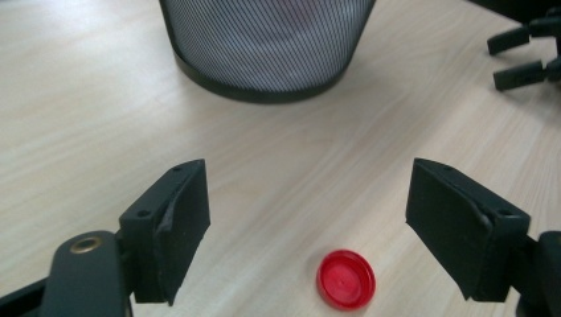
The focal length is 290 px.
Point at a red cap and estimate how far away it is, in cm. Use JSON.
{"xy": [344, 279], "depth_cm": 17.2}
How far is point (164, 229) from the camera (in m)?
0.069
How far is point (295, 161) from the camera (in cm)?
22.4
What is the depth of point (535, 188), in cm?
23.9
